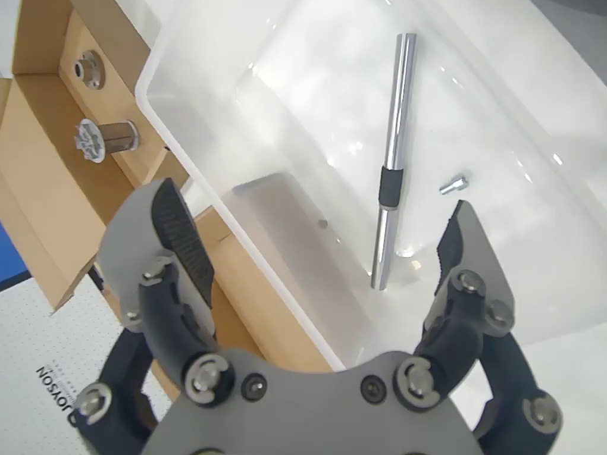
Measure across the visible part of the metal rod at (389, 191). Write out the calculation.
Physical span: about 22.5 cm
Edges: (379, 289), (407, 32)
Apparent span = sqrt((407 - 379)^2 + (289 - 32)^2) = 259 px
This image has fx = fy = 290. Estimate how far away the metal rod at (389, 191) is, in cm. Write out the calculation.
Depth = focal length * physical span / apparent span = 290 * 22.5 / 259 = 25.2 cm
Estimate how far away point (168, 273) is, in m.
0.08
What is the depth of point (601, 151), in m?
0.18
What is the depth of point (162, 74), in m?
0.23
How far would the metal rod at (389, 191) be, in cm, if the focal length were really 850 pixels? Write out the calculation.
Depth = focal length * physical span / apparent span = 850 * 22.5 / 259 = 73.8 cm
